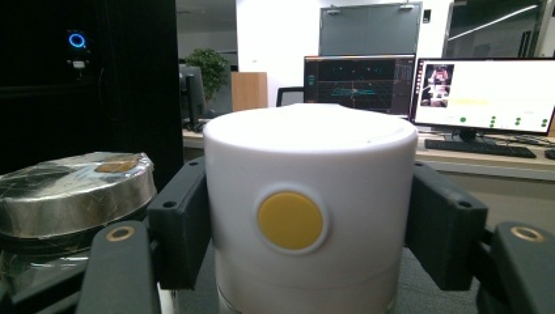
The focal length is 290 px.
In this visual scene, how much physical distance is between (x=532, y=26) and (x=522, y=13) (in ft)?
0.415

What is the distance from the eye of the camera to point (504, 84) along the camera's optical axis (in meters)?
1.327

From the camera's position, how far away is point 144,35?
1.282 metres

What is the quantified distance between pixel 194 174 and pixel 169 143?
1352 mm

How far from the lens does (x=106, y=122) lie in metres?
1.379

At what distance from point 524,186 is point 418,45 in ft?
5.959

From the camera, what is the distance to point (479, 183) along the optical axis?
4.019 feet

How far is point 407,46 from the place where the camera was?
8.457ft

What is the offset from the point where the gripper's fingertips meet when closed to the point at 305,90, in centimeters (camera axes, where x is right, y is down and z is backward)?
(16.4, -40.2, -159.7)

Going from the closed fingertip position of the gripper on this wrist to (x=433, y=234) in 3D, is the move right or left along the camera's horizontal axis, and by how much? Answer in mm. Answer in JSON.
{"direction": "right", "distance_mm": 33}

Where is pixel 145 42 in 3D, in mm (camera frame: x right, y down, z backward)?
(-594, -519, -1286)

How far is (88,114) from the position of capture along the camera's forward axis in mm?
1321

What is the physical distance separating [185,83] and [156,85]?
0.626 meters

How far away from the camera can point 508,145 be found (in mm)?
1384

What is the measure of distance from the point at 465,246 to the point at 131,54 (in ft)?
4.929

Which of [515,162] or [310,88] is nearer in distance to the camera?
[515,162]

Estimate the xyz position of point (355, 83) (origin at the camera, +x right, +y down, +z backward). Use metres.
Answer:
(0.442, -0.416, -1.602)

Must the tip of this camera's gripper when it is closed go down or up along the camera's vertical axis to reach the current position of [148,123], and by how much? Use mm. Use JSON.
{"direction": "up", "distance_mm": 164}

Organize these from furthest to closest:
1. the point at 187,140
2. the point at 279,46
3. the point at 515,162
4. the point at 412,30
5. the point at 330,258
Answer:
the point at 279,46, the point at 412,30, the point at 187,140, the point at 515,162, the point at 330,258

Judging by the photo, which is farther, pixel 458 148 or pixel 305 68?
pixel 305 68

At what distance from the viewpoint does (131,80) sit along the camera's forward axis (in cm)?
132.4

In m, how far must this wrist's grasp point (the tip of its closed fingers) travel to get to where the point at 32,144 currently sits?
1.407

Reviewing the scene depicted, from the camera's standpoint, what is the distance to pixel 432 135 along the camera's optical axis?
1576mm

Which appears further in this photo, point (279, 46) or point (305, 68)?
point (279, 46)

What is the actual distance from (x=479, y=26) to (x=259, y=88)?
7.456 feet

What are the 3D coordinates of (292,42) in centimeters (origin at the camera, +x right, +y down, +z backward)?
(17.4, -126.9, -315.4)

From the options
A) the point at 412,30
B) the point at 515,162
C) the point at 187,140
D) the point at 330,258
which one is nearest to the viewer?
the point at 330,258
